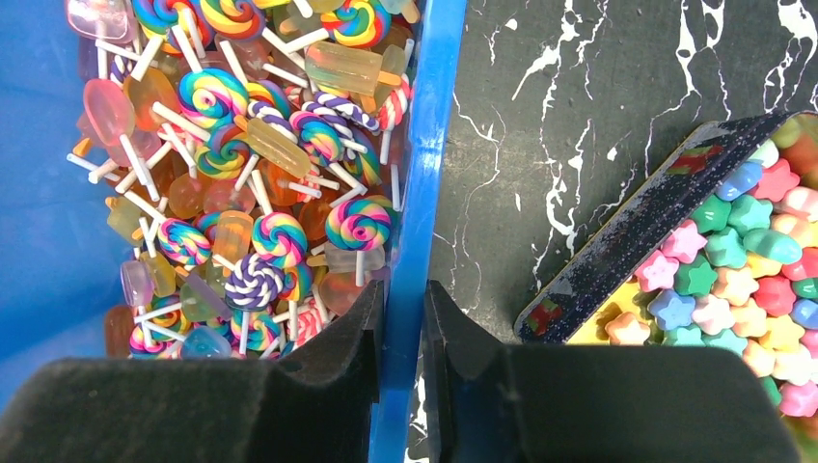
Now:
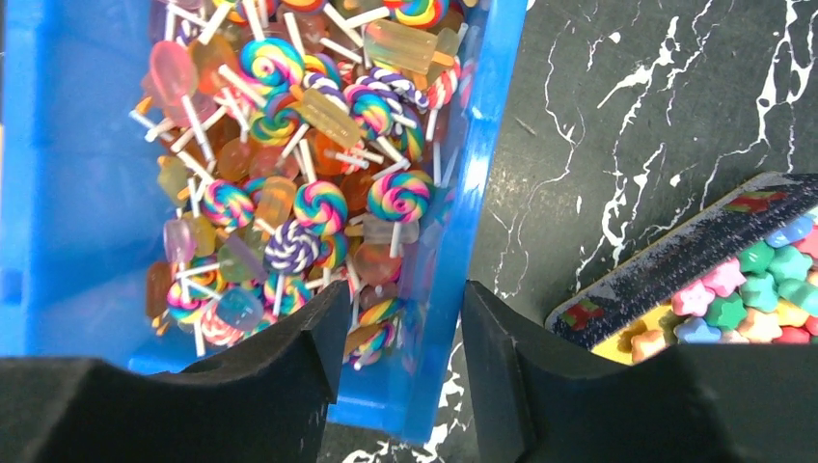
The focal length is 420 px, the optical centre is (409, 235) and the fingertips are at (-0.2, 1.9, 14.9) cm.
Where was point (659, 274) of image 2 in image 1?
[610, 259]
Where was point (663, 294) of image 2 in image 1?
[614, 283]
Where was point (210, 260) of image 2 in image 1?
[172, 300]
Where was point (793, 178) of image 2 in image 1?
[727, 127]
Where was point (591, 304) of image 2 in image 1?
[551, 303]
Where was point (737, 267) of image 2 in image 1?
[695, 230]
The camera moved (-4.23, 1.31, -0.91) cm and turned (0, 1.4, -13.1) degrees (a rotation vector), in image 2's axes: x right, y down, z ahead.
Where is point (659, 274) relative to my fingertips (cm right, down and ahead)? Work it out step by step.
Same point in image 1: (610, 259)
Lens distortion: small
With the camera's turn undone = (610, 259) rotated by (0, -1.4, 13.1) degrees = (587, 302)
Disparity in x = 587 - 659 = -72 px
Pixels from centre = 587 - 409 = 178 px
Depth = (focal length * move right - pixels from centre * move ahead) / disparity = (420 * (-4.23) - 178 * (-0.91)) / (-72) = (-1776.6 - (-161.98)) / (-72) = -1614.62 / (-72) = 22.4 cm
Right of the camera = (x - centre x) * depth / focal length = (659 - 409) * 22.4 / 420 = 13.3 cm
Down from the camera = (y - centre y) * depth / focal length = (274 - 235) * 22.4 / 420 = 2.1 cm
From the fingertips = (right, down, depth) - fingertips = (13.3, 2.1, 22.4) - (-0.2, 1.9, 14.9) = (13.5, 0.2, 7.5) cm
Between the fingers? no
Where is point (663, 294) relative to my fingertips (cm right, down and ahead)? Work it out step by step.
Same point in image 1: (614, 283)
Lens distortion: small
With the camera's turn undone = (614, 283) rotated by (0, -1.4, 13.1) degrees = (586, 326)
Disparity in x = 586 - 663 = -77 px
Pixels from centre = 586 - 409 = 177 px
Depth = (focal length * move right - pixels from centre * move ahead) / disparity = (420 * (-4.23) - 177 * (-0.91)) / (-77) = (-1776.6 - (-161.07)) / (-77) = -1615.53 / (-77) = 21.0 cm
Right of the camera = (x - centre x) * depth / focal length = (663 - 409) * 21.0 / 420 = 12.7 cm
Down from the camera = (y - centre y) * depth / focal length = (294 - 235) * 21.0 / 420 = 3.0 cm
From the fingertips = (right, down, depth) - fingertips = (12.7, 3.0, 21.0) - (-0.2, 1.9, 14.9) = (12.9, 1.1, 6.1) cm
Between the fingers? no
